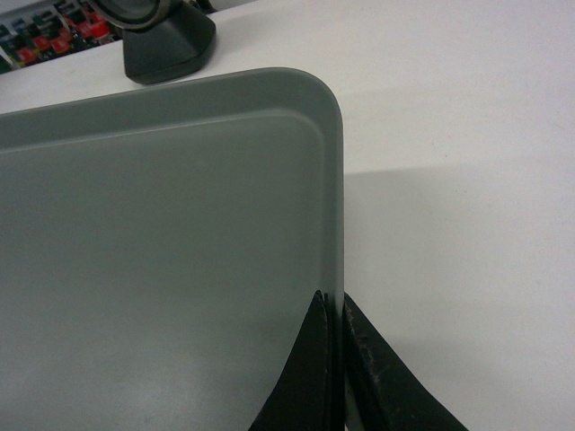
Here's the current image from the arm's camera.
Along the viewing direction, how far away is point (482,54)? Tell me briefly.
From the lens, point (482,54) is about 0.282 m away.
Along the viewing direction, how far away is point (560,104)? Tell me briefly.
From the lens, point (560,104) is about 0.227 m away.
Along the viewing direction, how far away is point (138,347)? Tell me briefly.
From the lens, point (138,347) is about 0.111 m away.
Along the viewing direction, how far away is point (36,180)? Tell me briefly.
From the lens, point (36,180) is about 0.172 m away.
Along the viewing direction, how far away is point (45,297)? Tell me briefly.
From the lens, point (45,297) is about 0.129 m away.
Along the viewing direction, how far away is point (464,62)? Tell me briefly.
From the lens, point (464,62) is about 0.282 m away.
